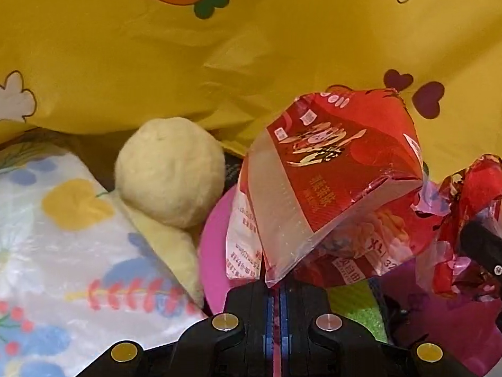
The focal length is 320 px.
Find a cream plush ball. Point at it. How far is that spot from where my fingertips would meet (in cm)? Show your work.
Where the fingertips would meet: at (275, 264), depth ≈ 13.1 cm
Cream plush ball: at (169, 169), depth ≈ 34.5 cm
Ahead = object depth - fingertip depth = 34.5 - 13.1 = 21.4 cm
Right of the fingertips ≈ -11.8 cm
Down from the fingertips ≈ -4.7 cm
Total distance = sqrt(ahead^2 + right^2 + down^2) = sqrt(21.4^2 + (-11.8)^2 + (-4.7)^2) = 24.9 cm
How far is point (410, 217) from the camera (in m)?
0.13
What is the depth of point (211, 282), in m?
0.18
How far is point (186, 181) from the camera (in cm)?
35.4
